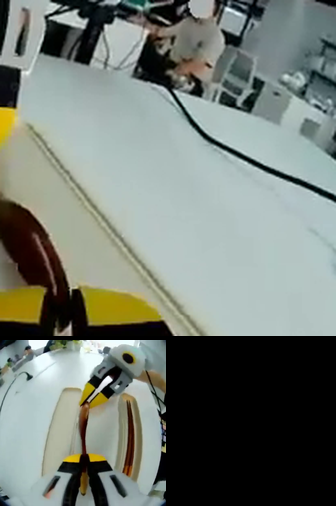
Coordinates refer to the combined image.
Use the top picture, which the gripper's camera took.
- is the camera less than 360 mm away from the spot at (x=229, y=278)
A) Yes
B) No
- A
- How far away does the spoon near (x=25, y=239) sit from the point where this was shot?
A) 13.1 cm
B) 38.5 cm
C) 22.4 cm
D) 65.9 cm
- A
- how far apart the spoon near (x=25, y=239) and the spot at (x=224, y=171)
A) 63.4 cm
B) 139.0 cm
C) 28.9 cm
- C
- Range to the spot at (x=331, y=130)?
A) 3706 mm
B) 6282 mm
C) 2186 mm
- A
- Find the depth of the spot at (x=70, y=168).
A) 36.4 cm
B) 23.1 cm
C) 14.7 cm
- B
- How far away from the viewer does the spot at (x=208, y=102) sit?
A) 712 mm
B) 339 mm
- A
